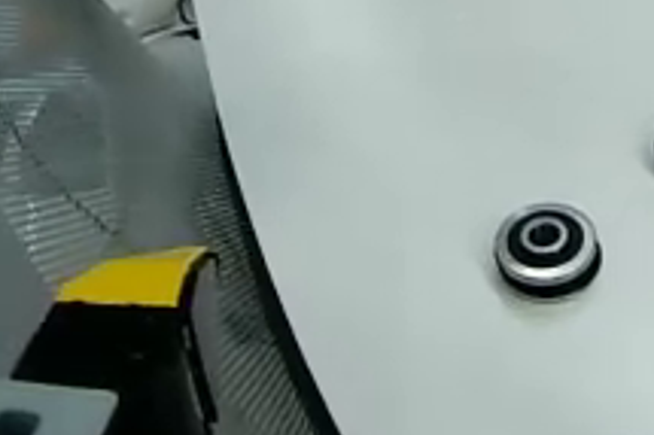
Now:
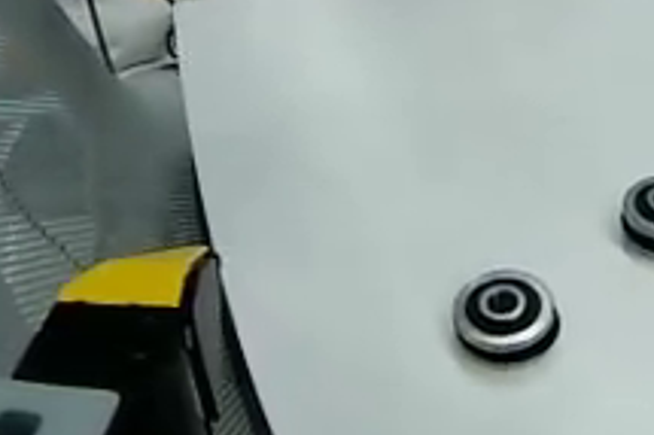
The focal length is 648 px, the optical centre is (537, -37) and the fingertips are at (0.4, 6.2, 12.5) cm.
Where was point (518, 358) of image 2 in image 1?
[560, 292]
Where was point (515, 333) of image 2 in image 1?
[557, 265]
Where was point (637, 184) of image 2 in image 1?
out of view
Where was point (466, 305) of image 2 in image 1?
[508, 238]
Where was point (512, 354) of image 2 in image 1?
[554, 288]
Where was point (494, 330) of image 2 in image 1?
[536, 263]
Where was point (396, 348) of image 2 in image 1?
[437, 286]
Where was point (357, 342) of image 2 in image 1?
[396, 286]
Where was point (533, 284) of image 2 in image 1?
[574, 215]
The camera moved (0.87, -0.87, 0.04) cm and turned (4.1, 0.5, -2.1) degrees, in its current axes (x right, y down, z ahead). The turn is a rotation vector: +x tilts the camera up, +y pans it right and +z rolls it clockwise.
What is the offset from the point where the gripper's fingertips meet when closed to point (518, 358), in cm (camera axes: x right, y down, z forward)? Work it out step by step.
Same point in image 1: (560, 292)
Lens distortion: too large to triangulate
Estimated depth ≈ 22.1 cm
Right of the camera ≈ -0.7 cm
Down from the camera ≈ 15.6 cm
From the fingertips = (right, down, depth) - fingertips = (-0.7, 15.6, 22.1) - (0.4, 6.2, 12.5) = (-1.1, 9.4, 9.6) cm
Between the fingers? no
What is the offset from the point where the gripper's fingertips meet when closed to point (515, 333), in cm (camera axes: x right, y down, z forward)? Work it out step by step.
Same point in image 1: (557, 265)
Lens distortion: too large to triangulate
Estimated depth ≈ 22.2 cm
Right of the camera ≈ -0.8 cm
Down from the camera ≈ 14.3 cm
From the fingertips = (right, down, depth) - fingertips = (-0.8, 14.3, 22.2) - (0.4, 6.2, 12.5) = (-1.2, 8.1, 9.7) cm
Between the fingers? no
